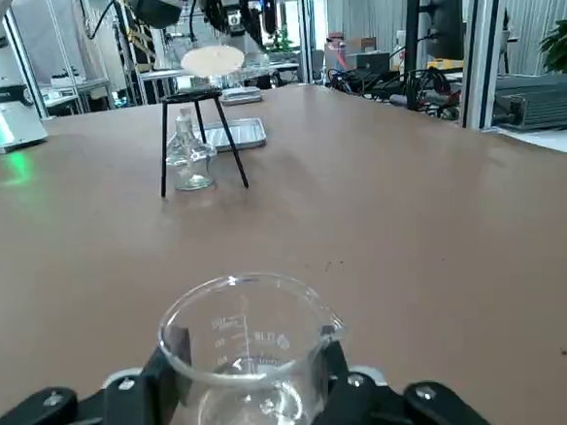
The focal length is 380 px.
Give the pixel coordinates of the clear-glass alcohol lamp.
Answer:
(191, 159)

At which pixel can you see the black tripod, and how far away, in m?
(193,97), 0.462 m

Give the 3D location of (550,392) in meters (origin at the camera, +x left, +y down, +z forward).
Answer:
(-0.134, 0.091, 0.192)

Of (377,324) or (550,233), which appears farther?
(550,233)

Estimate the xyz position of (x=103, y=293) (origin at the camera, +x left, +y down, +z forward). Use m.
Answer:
(0.148, 0.067, 0.305)

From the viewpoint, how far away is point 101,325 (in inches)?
10.52

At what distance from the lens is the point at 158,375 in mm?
113

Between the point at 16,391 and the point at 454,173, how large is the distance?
49.6 cm

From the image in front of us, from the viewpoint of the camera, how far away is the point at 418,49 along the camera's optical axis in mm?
1432

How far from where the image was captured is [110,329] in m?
0.263

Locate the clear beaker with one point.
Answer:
(246, 363)

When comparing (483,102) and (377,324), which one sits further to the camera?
(483,102)

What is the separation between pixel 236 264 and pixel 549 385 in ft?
0.744

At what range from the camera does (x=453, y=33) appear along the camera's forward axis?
3.895 ft

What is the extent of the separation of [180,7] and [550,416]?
1.947 ft

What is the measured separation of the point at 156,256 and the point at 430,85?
0.926m

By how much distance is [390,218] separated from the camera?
1.270ft

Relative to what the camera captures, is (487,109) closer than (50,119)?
Yes

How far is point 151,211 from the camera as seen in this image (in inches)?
18.34

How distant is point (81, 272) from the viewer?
340 mm
